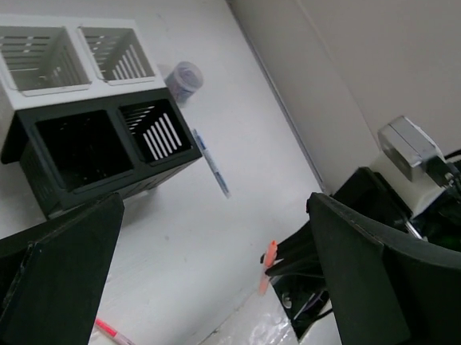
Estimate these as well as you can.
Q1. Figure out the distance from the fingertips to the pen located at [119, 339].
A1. 33.9cm

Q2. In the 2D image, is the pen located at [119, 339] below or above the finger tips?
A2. below

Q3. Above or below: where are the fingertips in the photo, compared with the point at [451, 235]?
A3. above

